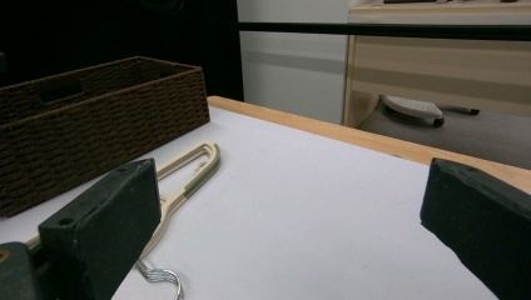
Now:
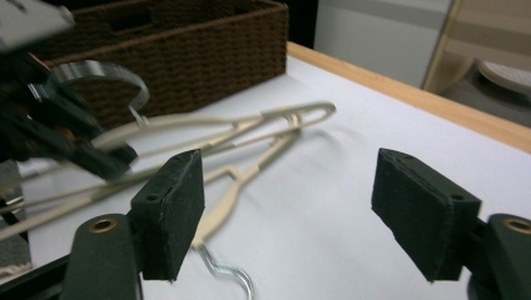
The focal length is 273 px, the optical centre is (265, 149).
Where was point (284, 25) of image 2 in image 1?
[201, 82]
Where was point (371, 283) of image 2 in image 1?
[276, 264]
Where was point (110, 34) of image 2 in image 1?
[41, 105]
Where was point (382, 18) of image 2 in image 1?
[298, 69]
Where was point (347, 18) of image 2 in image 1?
[270, 71]
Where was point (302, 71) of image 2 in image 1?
[224, 118]
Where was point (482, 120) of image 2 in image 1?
[363, 136]
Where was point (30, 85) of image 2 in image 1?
out of view
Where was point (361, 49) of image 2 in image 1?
[287, 96]
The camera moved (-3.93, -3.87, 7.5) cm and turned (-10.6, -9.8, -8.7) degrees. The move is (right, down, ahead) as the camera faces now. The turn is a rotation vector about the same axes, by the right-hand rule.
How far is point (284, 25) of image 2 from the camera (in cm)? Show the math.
Match in image 1: (201, 82)
Lens distortion: small
Corrected for the turn = (201, 82) rotated by (10.6, 9.8, 8.7) degrees = (261, 22)
Shift in x = 261 − 284 = -23 px
Pixels from centre = 261 − 265 = -4 px
Depth = (focal length × move right − pixels from centre × move ahead) / shift = (273 × (-3.93) − (-4) × 7.5) / (-23) = (-1072.89 − (-30)) / (-23) = -1042.89 / (-23) = 45.3 cm
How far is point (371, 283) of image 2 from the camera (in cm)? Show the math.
Match in image 1: (276, 264)
Lens distortion: small
Corrected for the turn = (276, 264) rotated by (10.6, 9.8, 8.7) degrees = (308, 213)
Shift in y = 213 − 283 = -70 px
Pixels from centre = 213 − 149 = 64 px
Depth = (focal length × move down − pixels from centre × move ahead) / shift = (273 × (-3.87) − 64 × 7.5) / (-70) = (-1056.51 − 480) / (-70) = -1536.51 / (-70) = 22.0 cm
